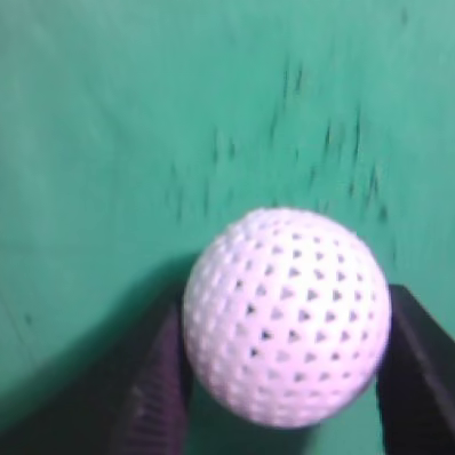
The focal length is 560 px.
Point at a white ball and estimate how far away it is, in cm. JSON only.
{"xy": [287, 305], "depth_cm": 9.8}
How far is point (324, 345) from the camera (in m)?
0.10
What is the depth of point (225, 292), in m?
0.10
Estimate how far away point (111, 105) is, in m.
0.14
